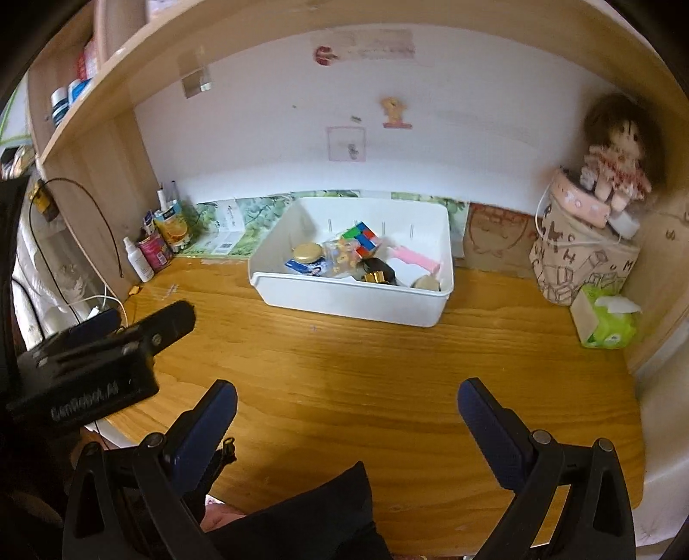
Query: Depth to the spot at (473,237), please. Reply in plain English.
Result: About 50.3 centimeters.
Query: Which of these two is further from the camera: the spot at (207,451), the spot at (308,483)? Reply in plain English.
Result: the spot at (308,483)
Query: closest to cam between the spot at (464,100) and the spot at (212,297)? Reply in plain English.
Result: The spot at (464,100) is the nearer one.
